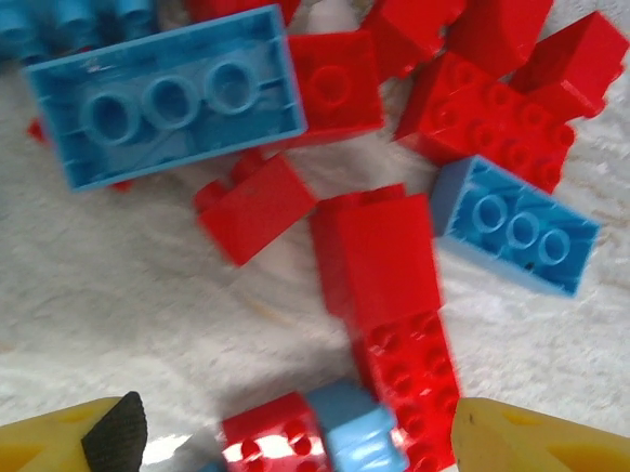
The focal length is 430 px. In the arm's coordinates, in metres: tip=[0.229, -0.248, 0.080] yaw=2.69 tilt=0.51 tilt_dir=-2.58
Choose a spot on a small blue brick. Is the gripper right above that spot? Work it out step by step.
Small blue brick: at (503, 224)
Going straight down, the gripper lands at: (243, 353)
Gap right in the image ≈ 0.094 m
Gap up in the image ≈ 0.047 m
Image right, in the arm's axes = (cos(yaw), sin(yaw)) = (cos(2.69), sin(2.69)) = (-0.900, 0.436)
Image up, in the arm's axes = (-sin(yaw), cos(yaw)) = (-0.436, -0.900)
Move = gap right · image right + gap up · image up = 0.094 · (-0.900, 0.436) + 0.047 · (-0.436, -0.900) = (-0.105, -0.001) m
Target = tip + move = (0.229, -0.248) + (-0.105, -0.001) = (0.124, -0.249) m
Distance to move = √((-0.105)² + (-0.001)²) = 0.105 m
Lined up (within 0.02 m)? 0.105 ≥ 0.02, so no
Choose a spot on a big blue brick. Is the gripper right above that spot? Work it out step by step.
Big blue brick: at (202, 91)
Going straight down, the gripper lands at: (243, 353)
Gap right in the image ≈ -0.017 m
Gap up in the image ≈ 0.079 m
Image right, in the arm's axes = (cos(yaw), sin(yaw)) = (cos(2.69), sin(2.69)) = (-0.900, 0.436)
Image up, in the arm's axes = (-sin(yaw), cos(yaw)) = (-0.436, -0.900)
Move = gap right · image right + gap up · image up = -0.017 · (-0.900, 0.436) + 0.079 · (-0.436, -0.900) = (-0.019, -0.079) m
Target = tip + move = (0.229, -0.248) + (-0.019, -0.079) = (0.210, -0.327) m
Distance to move = √((-0.019)² + (-0.079)²) = 0.081 m
Lined up (within 0.02 m)? 0.081 ≥ 0.02, so no
